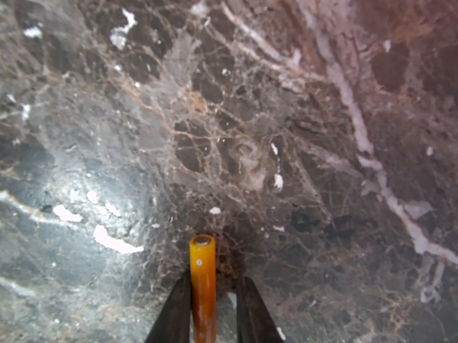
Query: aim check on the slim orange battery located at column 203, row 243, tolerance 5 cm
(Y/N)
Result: Y
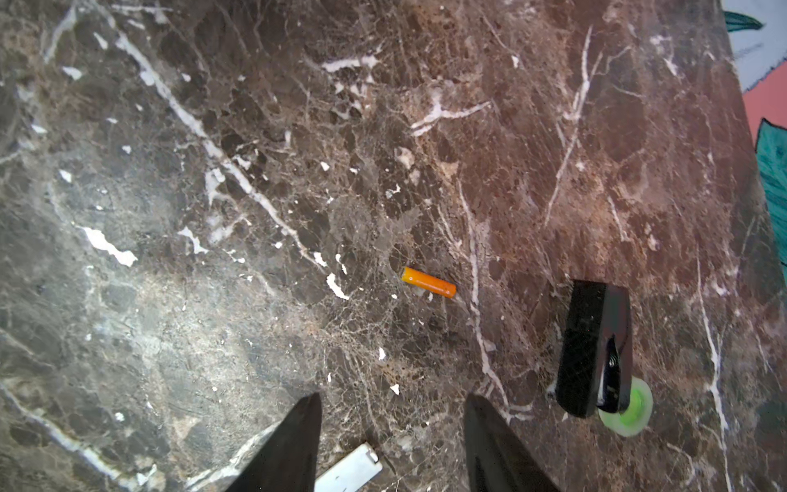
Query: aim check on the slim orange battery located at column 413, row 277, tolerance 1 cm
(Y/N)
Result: N
